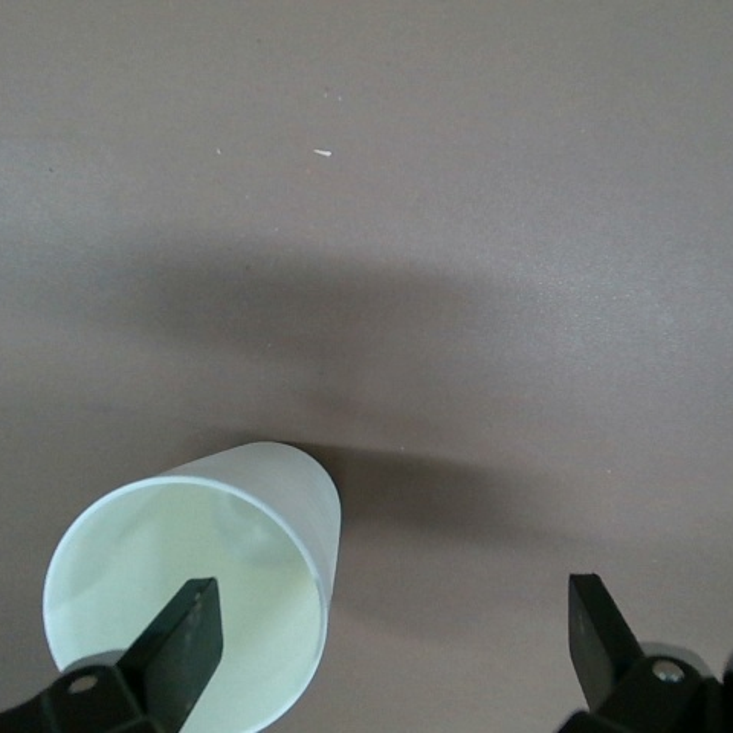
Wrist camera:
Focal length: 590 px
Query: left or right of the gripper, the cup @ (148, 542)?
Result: left
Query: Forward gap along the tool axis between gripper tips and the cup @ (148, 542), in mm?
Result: about 34mm
